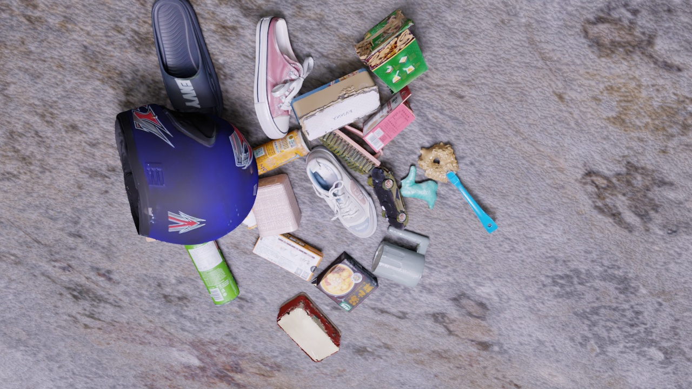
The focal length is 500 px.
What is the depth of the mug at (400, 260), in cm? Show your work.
Opposite edges: (409, 231), (393, 281)
True size ≈ 12.3 cm
Size in the image = sqrt((409 - 393)^2 + (281 - 231)^2) = 52 px
Distance from the camera = focal length * true size / size in the image = 500 * 12.3 / 52 = 118.3 cm
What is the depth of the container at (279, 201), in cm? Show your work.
Opposite edges: (266, 177), (282, 233)
True size ≈ 13.0 cm
Size in the image = sqrt((282 - 266)^2 + (233 - 177)^2) = 58 px
Distance from the camera = focal length * true size / size in the image = 500 * 13.0 / 58 = 112.1 cm
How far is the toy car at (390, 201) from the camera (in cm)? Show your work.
Opposite edges: (374, 167), (404, 228)
True size ≈ 15.2 cm
Size in the image = sqrt((404 - 374)^2 + (228 - 167)^2) = 68 px
Distance from the camera = focal length * true size / size in the image = 500 * 15.2 / 68 = 111.8 cm
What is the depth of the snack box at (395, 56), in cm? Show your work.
Opposite edges: (376, 24), (416, 78)
True size ≈ 13.0 cm
Size in the image = sqrt((416 - 376)^2 + (78 - 24)^2) = 67 px
Distance from the camera = focal length * true size / size in the image = 500 * 13.0 / 67 = 97.0 cm
